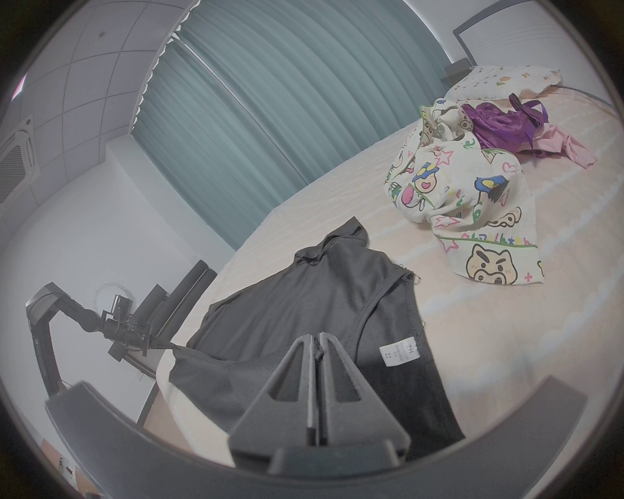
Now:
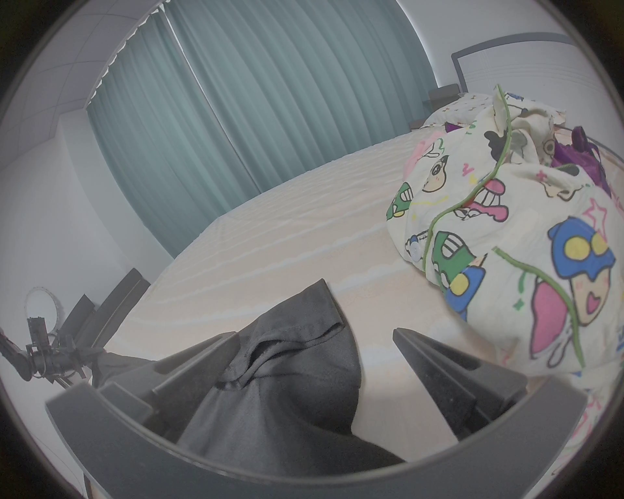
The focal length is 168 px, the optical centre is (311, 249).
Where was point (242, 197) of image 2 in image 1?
[292, 189]
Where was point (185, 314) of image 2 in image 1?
[274, 257]
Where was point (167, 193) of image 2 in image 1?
[224, 195]
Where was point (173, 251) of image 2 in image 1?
[234, 244]
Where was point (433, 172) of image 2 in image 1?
[399, 158]
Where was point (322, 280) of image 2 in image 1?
[353, 217]
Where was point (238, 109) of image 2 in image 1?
[276, 115]
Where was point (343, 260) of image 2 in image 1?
[364, 209]
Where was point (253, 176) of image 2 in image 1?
[299, 171]
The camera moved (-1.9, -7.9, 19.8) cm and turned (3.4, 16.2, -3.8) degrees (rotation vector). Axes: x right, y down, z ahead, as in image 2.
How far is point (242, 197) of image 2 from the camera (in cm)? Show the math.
Same point in image 1: (292, 189)
Lens distortion: small
With the camera's turn undone = (292, 189) rotated by (-3.4, -16.2, 3.8) degrees = (246, 193)
Shift in x = 246 - 242 = 4 px, too small to triangulate
Estimated depth ~ 143.7 cm
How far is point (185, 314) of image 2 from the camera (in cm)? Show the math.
Same point in image 1: (274, 257)
Lens distortion: too large to triangulate
Estimated depth ~ 25.5 cm
